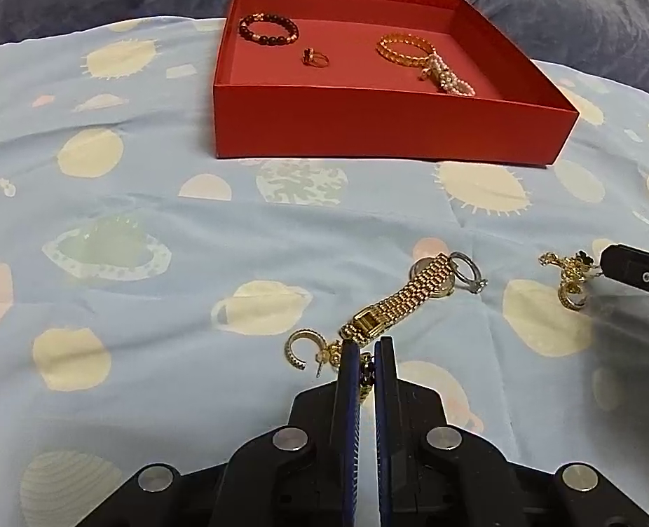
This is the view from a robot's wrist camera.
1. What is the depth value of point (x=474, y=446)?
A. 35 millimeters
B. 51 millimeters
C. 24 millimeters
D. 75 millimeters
D.
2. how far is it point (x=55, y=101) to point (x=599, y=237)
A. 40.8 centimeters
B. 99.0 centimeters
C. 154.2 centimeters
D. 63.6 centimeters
A.
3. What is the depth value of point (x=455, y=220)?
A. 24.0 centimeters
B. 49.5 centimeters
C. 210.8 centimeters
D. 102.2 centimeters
A.
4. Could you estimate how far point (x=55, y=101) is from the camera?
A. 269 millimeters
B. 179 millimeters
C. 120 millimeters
A.
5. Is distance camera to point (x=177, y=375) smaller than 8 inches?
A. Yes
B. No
A.
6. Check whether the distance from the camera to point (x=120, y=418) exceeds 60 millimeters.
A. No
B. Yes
B.
